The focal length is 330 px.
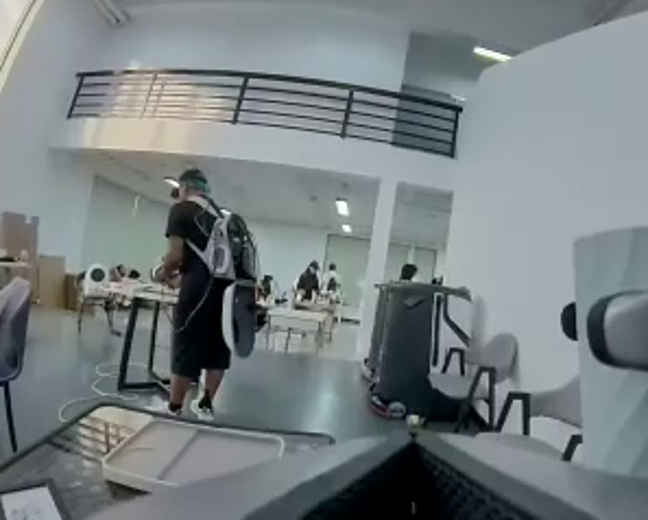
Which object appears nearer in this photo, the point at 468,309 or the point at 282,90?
the point at 468,309

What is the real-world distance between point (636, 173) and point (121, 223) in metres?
8.02

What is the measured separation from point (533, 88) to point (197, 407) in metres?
3.52

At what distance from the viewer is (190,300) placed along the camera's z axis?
1.97 meters

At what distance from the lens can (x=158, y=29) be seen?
15.758ft

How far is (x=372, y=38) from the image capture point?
4427 mm

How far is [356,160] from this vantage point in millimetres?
4109

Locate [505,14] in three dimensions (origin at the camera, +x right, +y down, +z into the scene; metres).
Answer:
(2.416, -3.666, 3.635)

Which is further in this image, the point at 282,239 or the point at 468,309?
the point at 282,239

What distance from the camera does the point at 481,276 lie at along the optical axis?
2.69 meters

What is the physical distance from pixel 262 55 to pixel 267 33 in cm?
42.1

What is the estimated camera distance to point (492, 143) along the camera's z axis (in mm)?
2918

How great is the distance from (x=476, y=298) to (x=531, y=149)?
1375mm

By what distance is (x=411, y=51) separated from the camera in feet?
15.76

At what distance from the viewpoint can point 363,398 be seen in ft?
9.14

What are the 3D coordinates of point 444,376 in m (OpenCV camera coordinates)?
(0.809, 0.824, 2.084)

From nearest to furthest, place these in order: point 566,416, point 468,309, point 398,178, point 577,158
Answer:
point 566,416
point 577,158
point 468,309
point 398,178

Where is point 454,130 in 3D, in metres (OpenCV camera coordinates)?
(1.788, -1.884, 4.215)

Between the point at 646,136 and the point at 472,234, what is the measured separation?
2.15 m

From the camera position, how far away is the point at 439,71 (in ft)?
16.68

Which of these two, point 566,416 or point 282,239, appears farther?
point 282,239

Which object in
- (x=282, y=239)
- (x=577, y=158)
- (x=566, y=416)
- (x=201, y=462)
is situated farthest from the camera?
(x=282, y=239)

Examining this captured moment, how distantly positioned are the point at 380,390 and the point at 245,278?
1.36 meters
